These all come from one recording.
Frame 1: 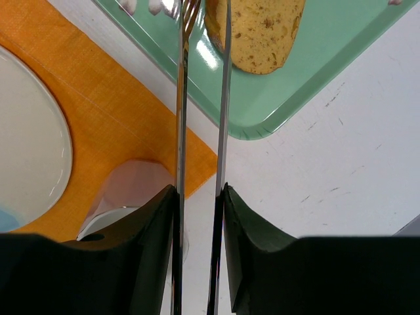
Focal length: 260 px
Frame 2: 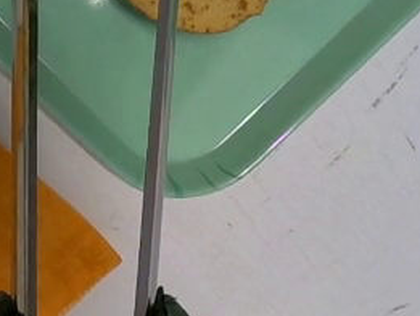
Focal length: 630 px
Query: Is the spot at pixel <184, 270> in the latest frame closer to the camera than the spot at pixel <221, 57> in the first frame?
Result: no
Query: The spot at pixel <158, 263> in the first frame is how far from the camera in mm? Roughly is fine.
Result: about 96mm
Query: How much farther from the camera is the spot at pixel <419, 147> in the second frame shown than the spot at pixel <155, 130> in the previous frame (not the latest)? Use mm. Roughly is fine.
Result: 67mm
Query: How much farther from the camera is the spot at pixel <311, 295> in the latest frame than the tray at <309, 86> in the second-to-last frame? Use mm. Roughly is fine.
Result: 64mm
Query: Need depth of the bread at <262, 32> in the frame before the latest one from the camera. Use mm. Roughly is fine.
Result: about 226mm
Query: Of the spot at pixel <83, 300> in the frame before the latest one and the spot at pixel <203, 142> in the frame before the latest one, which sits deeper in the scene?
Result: the spot at pixel <203, 142> in the frame before the latest one
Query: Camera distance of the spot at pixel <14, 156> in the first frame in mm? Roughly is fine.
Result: about 248mm
